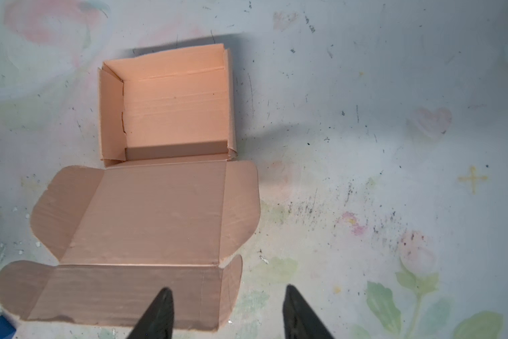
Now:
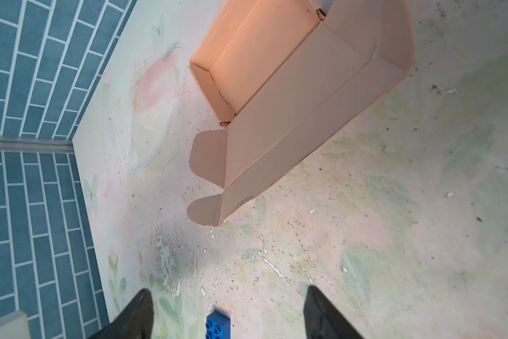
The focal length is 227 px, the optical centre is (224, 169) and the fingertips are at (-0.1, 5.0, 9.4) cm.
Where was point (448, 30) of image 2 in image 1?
[285, 223]
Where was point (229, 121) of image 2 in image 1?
[113, 162]
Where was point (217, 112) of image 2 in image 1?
[104, 143]
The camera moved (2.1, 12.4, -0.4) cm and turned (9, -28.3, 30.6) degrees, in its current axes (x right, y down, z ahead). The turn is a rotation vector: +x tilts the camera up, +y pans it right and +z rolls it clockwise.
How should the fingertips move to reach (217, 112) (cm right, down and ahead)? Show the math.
Same point in image 1: (104, 143)
Lens distortion: small
Without the rotation = (104, 143) rotated by (-9, 28.3, -30.6) degrees = (233, 209)
Shift in y = 209 - 112 = 97 px
Pixels from centre = 209 - 169 = 40 px
Depth = (focal length * move down - pixels from centre * move ahead) / shift = (227 * 12.4 - 40 * (-0.4)) / 97 = (2814.8 - (-16)) / 97 = 2830.8 / 97 = 29.2 cm
Right of the camera: about -0.9 cm
Down from the camera: about -6.9 cm
Offset = (right, down, depth) - fingertips = (-0.9, -6.9, 29.2) - (-0.1, 5.0, 9.4) = (-0.8, -11.9, 19.8) cm
Is that point where the fingertips would close? no
